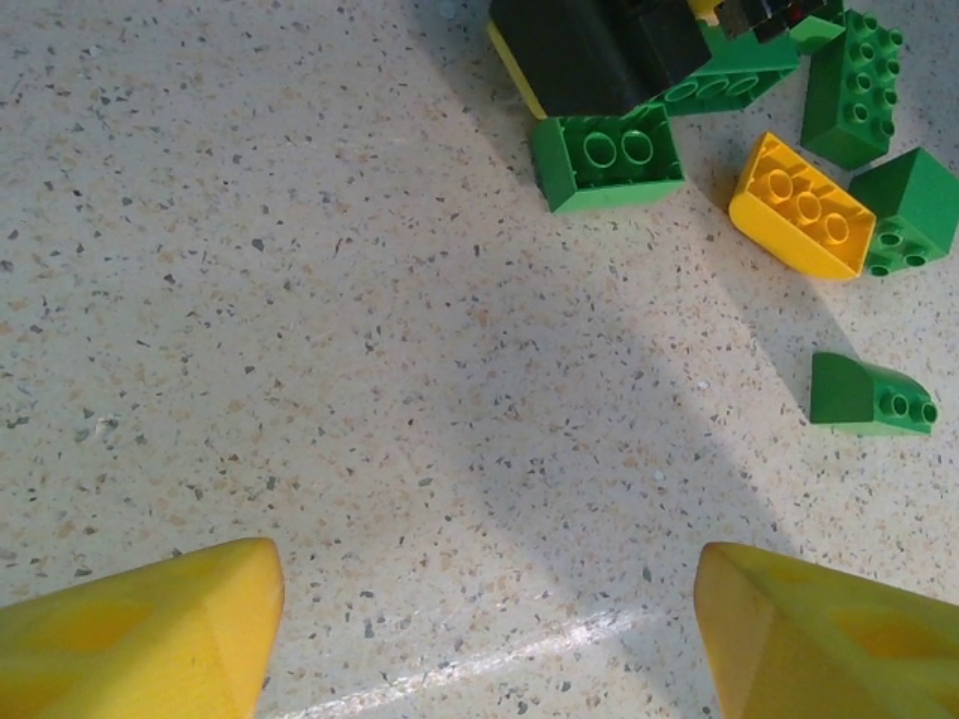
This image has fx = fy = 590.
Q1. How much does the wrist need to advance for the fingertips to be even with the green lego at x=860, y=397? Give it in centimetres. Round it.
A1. 13

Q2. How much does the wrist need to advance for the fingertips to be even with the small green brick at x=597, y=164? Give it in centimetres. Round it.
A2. 15

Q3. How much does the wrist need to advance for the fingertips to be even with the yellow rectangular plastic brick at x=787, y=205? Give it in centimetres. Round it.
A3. 17

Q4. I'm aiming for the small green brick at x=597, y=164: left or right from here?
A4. right

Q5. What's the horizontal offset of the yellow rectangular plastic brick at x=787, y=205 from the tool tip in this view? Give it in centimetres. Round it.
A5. 12 to the right

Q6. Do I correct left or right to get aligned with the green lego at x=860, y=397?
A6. right

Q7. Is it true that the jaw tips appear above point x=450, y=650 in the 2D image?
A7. yes

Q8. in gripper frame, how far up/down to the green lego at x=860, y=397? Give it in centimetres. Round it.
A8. 4 down

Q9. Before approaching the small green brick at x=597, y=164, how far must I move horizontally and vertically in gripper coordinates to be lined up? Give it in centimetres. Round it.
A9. 4 to the right, then 4 up

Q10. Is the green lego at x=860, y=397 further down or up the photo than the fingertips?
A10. up

